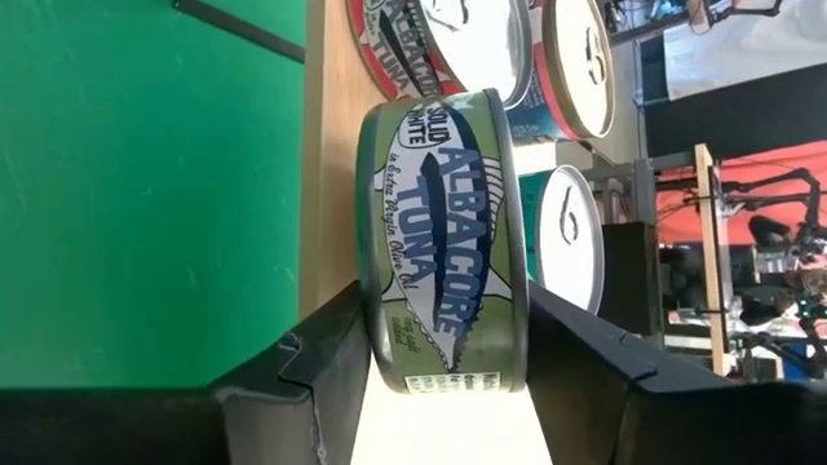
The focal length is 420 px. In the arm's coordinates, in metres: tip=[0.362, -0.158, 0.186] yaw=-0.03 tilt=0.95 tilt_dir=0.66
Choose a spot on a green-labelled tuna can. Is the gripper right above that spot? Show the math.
Green-labelled tuna can: at (446, 239)
Spot straight below the gripper: (179, 303)
Gap right in the image ≈ -0.019 m (measured in the arm's xy plane; from this camera angle, the point appears right of the landing spot)
Gap up in the image ≈ 0.012 m
Image right, in the arm's axes = (cos(yaw), sin(yaw)) = (cos(-0.03), sin(-0.03)) = (1.000, -0.030)
Image up, in the arm's axes = (-sin(yaw), cos(yaw)) = (0.030, 1.000)
Move = gap right * image right + gap up * image up = -0.019 * (1.000, -0.030) + 0.012 * (0.030, 1.000) = (-0.019, 0.013) m
New position = tip + move = (0.362, -0.158) + (-0.019, 0.013) = (0.343, -0.145) m
Length of the move = sqrt((-0.019)^2 + 0.013^2) = 0.023 m
Lined up (within 0.02 m)? 0.023 >= 0.02, so no
